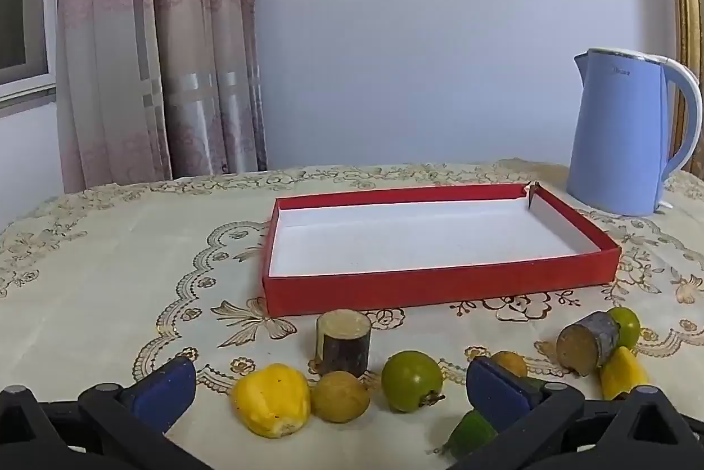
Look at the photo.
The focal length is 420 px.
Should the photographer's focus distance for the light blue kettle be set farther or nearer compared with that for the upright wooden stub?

farther

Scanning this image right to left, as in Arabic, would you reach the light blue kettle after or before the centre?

before

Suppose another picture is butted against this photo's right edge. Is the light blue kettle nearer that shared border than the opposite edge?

yes

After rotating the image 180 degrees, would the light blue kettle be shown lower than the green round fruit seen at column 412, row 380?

yes

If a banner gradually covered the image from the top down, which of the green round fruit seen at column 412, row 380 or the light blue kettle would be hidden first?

the light blue kettle

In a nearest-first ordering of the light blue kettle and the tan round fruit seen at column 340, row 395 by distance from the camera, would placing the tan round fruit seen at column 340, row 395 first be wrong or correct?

correct

